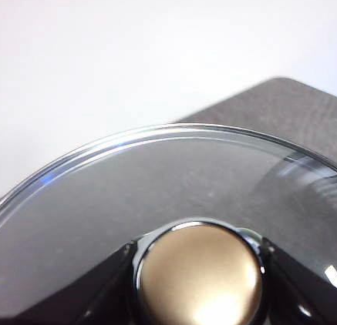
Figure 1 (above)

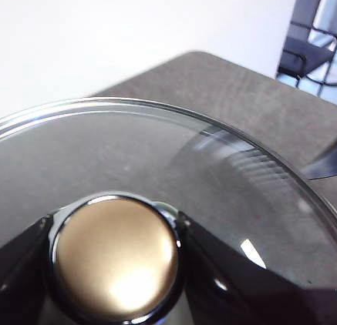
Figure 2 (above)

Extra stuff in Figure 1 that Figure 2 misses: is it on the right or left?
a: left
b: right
a

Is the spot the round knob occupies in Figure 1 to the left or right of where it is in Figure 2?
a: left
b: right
b

